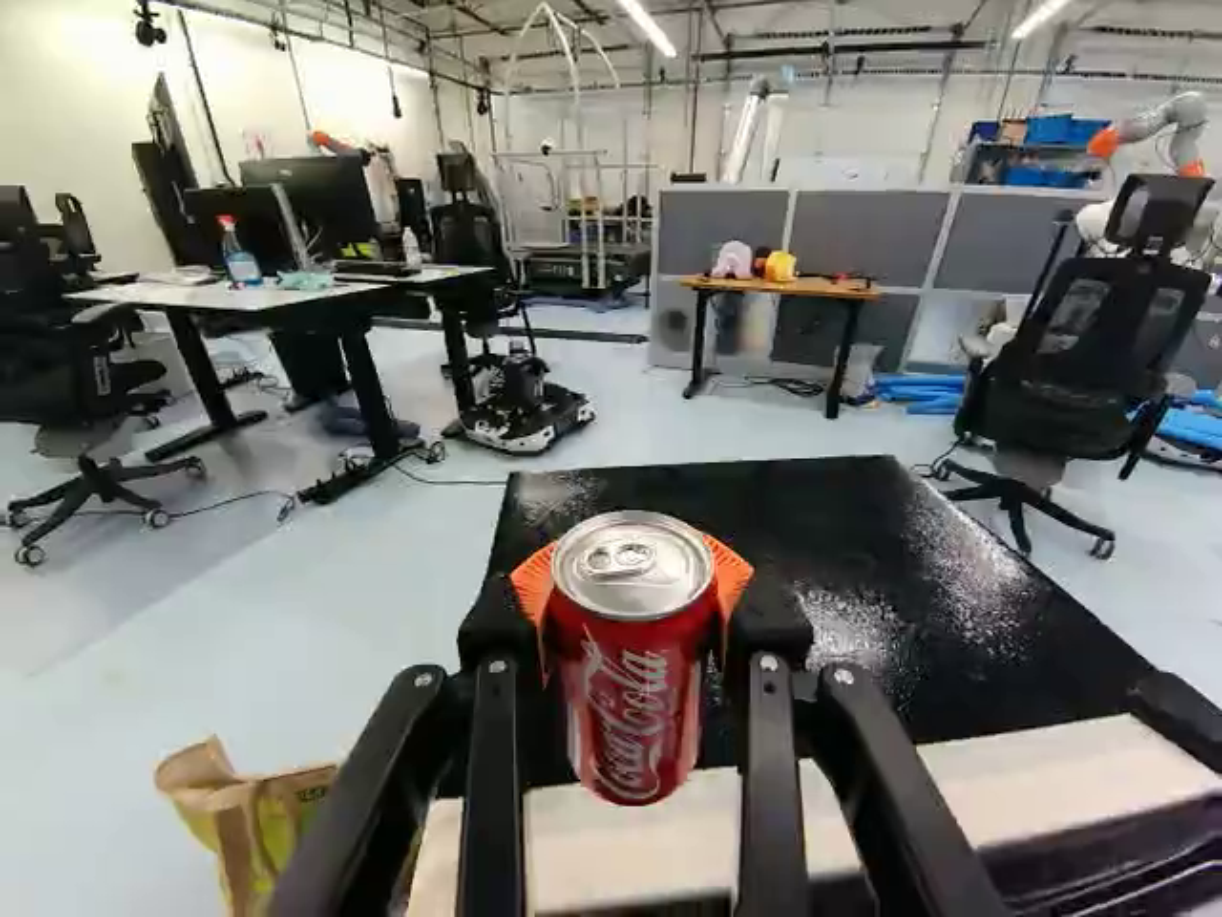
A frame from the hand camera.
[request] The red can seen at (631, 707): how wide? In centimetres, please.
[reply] 4.8
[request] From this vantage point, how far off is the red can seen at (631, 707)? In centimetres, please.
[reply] 15.7
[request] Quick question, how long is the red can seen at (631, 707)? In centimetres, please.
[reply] 11.8
